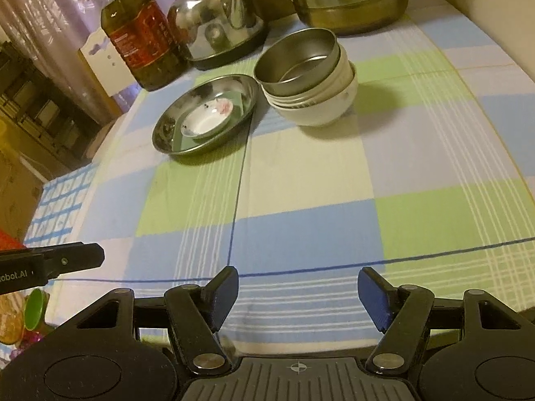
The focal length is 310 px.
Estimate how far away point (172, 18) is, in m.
0.597
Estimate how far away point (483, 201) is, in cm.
27.6
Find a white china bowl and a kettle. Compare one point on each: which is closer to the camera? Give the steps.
White china bowl: at (318, 115), depth ≈ 36.5 cm
Kettle: at (213, 17), depth ≈ 57.8 cm
Comparison: 36.5 < 57.8
Answer: white china bowl
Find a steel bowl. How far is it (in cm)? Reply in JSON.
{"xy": [302, 59], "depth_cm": 40.0}
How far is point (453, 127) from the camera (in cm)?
34.4
